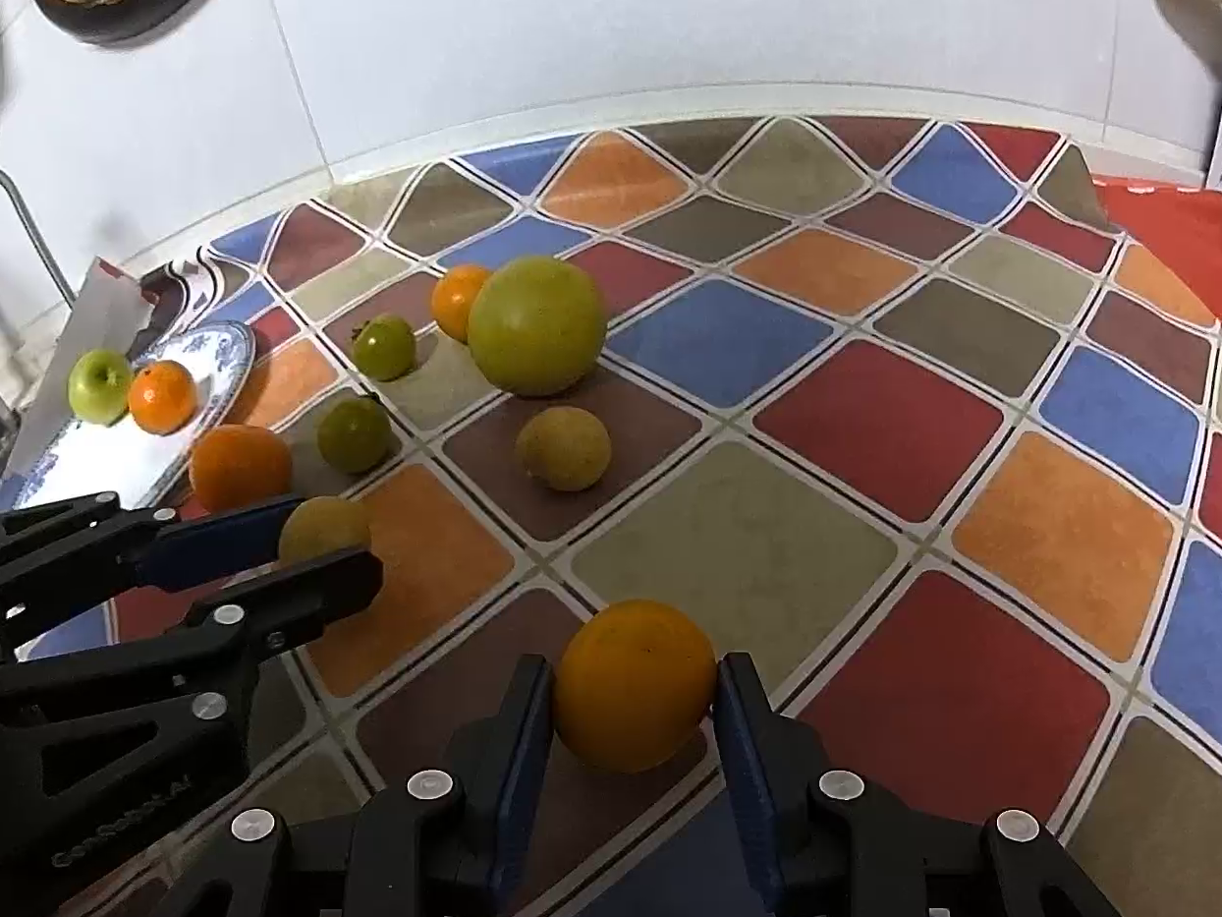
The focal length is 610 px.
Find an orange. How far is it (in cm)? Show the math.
Position in the image: (638, 671)
Endpoints: (565, 650), (699, 722)
Span in the image = √((699 - 565)² + (722 - 650)²) = 152 px
Real span ≈ 2.9 cm
Depth = focal length · real span / span in the image = 610 · 2.9 / 152 = 11.6 cm
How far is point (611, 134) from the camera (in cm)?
31.6
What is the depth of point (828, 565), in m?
0.159
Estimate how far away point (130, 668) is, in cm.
8.1
